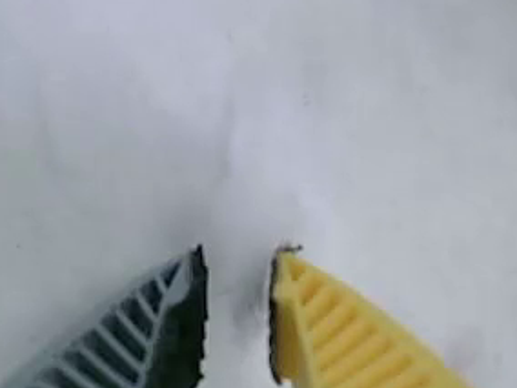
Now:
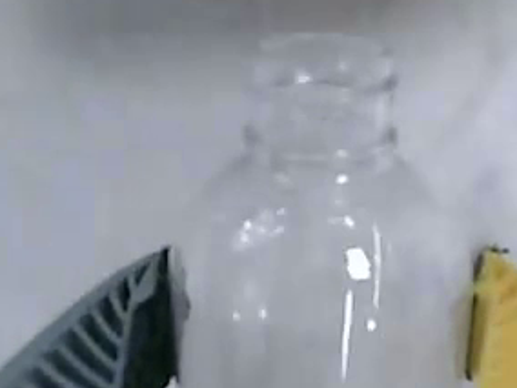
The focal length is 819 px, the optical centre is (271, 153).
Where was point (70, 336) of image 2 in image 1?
on the gripper
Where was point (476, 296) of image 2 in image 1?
moved
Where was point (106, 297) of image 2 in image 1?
on the gripper
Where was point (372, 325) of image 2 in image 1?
out of view
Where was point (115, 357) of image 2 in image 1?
on the gripper
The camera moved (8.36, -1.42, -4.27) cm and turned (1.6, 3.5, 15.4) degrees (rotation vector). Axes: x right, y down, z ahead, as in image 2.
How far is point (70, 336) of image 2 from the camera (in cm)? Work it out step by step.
In image 1: it moves with the camera, so can't triangulate
Depth by eye ≈ 10.9 cm
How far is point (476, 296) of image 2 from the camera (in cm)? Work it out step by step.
In image 1: it moved, so can't triangulate
Depth by eye ≈ 12.3 cm
